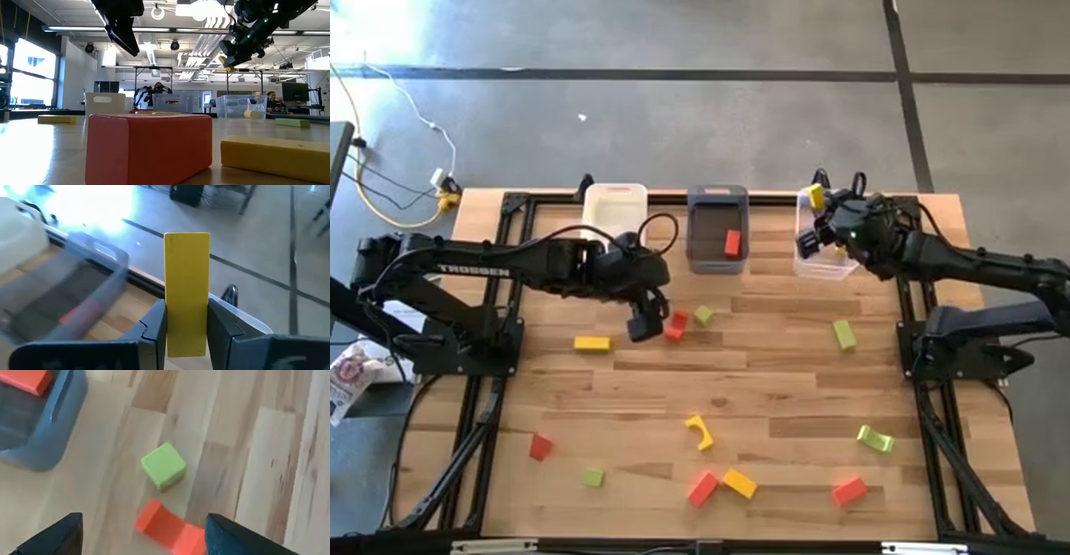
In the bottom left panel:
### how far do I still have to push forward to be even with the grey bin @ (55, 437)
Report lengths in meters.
Around 0.173 m to go.

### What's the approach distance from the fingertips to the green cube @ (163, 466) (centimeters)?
15.7 cm forward.

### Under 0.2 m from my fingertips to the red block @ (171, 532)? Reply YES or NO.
YES

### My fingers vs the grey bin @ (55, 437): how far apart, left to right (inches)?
2.8 in to the left, approximately.

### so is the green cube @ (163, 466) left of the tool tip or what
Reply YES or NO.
NO

